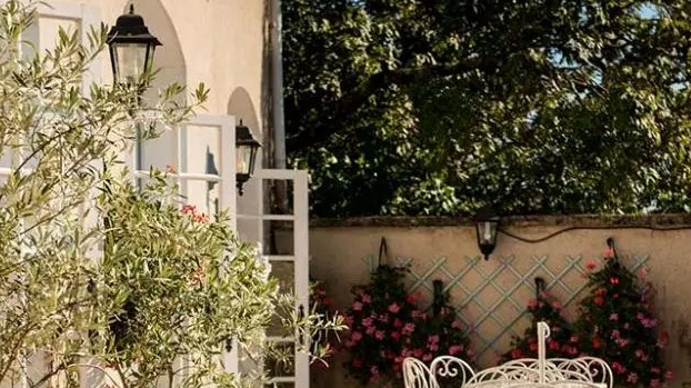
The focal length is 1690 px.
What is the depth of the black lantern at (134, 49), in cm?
658.2
